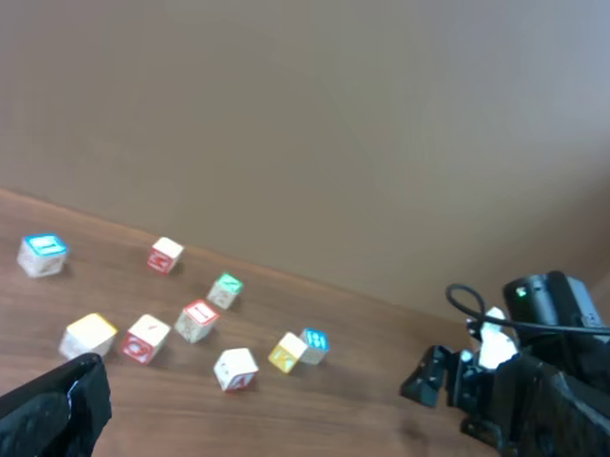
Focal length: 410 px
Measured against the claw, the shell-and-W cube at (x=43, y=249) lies left.
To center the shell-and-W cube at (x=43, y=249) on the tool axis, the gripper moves 10.8 inches left and 5.1 inches down.
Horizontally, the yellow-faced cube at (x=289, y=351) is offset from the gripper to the left.
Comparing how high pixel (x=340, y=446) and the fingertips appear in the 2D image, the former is lower.
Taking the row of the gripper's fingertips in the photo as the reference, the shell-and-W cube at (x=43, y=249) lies above it.
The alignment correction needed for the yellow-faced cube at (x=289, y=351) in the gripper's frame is 1.1 inches left and 10.7 inches down.
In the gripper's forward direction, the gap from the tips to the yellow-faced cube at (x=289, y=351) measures 12.0 inches.
